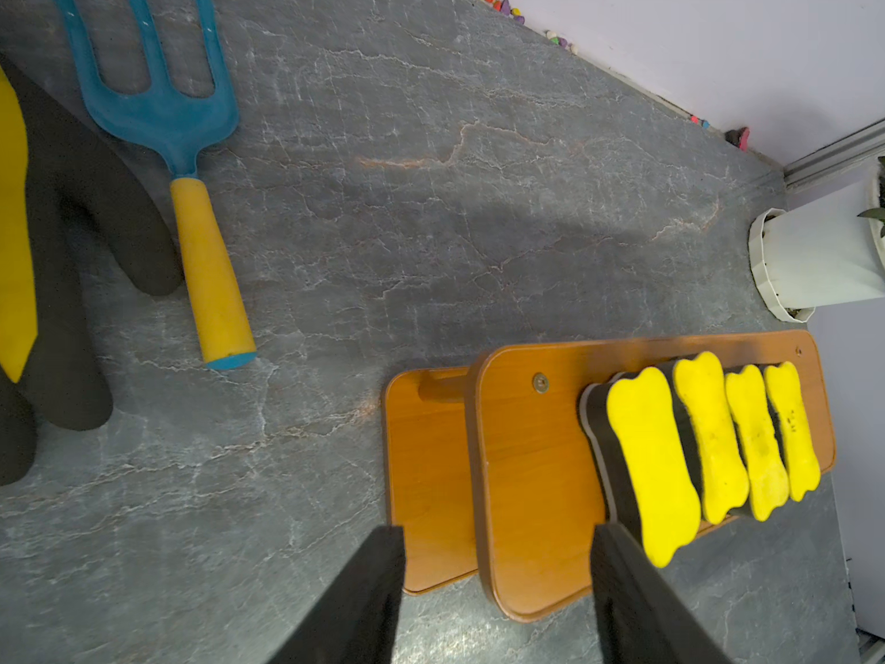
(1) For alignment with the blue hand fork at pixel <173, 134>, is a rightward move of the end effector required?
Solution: No
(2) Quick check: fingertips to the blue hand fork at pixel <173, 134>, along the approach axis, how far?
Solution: Roughly 18.3cm
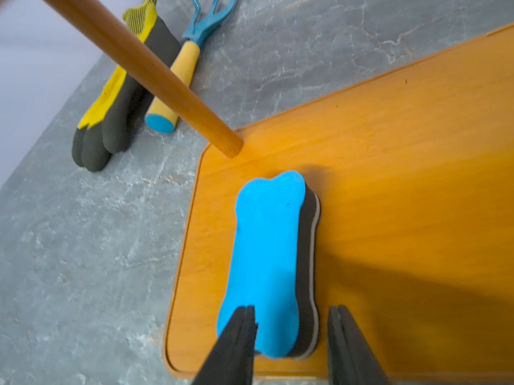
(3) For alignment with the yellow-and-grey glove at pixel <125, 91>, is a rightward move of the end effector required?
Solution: No
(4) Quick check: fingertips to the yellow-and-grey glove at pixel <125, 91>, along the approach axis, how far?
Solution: Roughly 22.2cm
